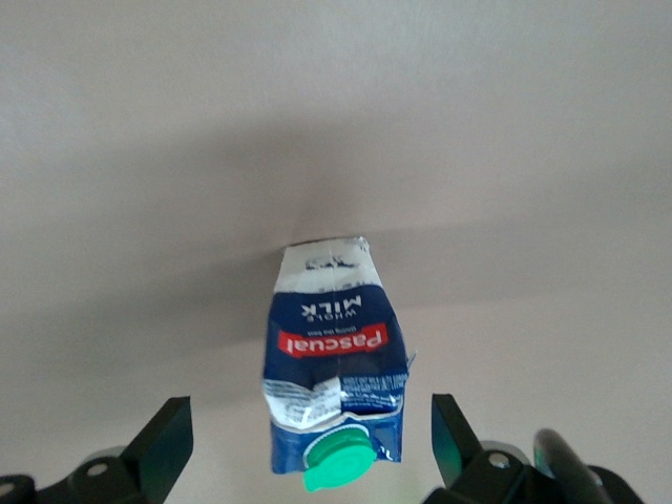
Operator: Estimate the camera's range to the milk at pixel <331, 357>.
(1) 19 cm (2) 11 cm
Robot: 1
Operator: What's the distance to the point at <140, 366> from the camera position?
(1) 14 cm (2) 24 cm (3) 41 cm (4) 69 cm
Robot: 3
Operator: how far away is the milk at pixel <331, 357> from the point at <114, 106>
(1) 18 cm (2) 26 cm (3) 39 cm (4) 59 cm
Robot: 2
